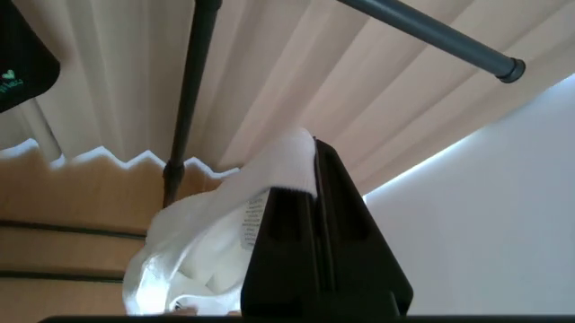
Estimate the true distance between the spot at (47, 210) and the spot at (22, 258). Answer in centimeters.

approx 15.9 centimeters

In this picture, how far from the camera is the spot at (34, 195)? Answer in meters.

Estimated at 0.973 meters.

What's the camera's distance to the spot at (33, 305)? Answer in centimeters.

Depth: 88.0 centimeters.

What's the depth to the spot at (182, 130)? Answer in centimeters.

37.9 centimeters, roughly.

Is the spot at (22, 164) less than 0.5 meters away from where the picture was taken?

No

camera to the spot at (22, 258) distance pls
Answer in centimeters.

About 89.5 centimeters.

